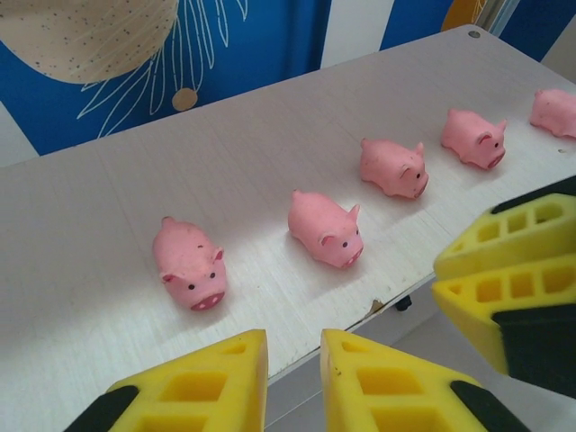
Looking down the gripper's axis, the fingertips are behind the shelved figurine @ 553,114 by 22 cm.
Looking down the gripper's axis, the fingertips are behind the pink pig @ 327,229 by 10 cm.
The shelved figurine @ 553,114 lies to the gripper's right.
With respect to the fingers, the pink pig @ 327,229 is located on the right.
